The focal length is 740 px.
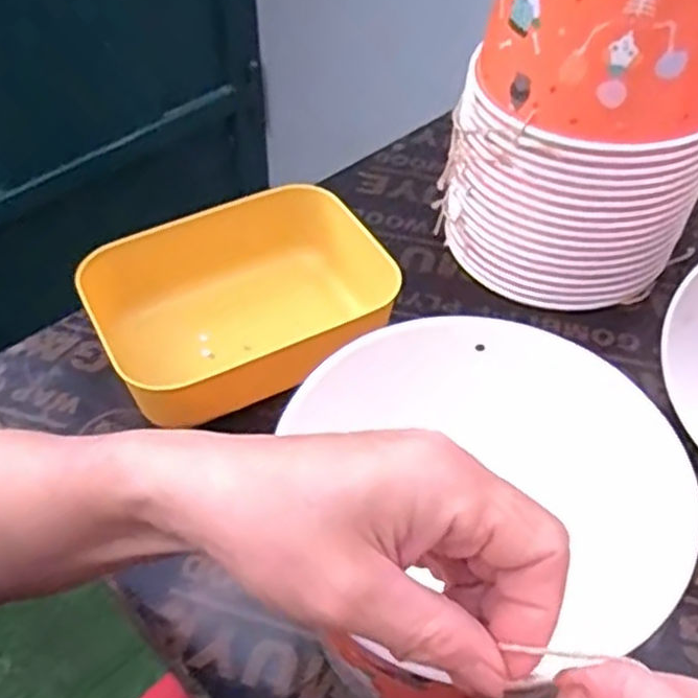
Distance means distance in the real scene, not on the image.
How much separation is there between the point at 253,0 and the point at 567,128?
3.709ft

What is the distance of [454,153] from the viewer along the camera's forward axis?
541mm

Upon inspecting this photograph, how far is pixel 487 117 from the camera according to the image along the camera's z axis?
49.4cm

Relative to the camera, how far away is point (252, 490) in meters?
0.219

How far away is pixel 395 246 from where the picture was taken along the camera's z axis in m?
0.599

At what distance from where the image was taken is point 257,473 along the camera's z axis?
0.726 ft

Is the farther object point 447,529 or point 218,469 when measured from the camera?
point 218,469

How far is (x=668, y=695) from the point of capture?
20.2 cm

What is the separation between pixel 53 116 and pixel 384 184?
836 millimetres

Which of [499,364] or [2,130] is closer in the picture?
[499,364]

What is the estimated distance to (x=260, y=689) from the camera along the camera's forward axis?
0.364 m

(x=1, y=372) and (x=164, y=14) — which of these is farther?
(x=164, y=14)

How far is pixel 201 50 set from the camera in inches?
55.33

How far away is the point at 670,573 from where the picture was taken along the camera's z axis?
0.893 ft

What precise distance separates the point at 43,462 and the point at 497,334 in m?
0.202

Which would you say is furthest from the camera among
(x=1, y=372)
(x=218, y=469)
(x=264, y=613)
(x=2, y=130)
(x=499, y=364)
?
(x=2, y=130)

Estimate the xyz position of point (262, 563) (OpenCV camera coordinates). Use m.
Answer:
(-0.025, 0.062, 0.209)

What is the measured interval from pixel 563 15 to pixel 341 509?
13.19 inches

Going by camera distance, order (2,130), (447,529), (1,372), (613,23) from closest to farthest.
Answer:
(447,529) → (613,23) → (1,372) → (2,130)

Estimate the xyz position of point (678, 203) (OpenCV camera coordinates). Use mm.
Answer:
(215, -94, 525)

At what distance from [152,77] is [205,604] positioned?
1191 millimetres

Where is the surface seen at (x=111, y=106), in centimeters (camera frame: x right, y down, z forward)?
(-42.9, -42.9, 133.3)

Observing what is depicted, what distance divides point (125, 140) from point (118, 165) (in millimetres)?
50
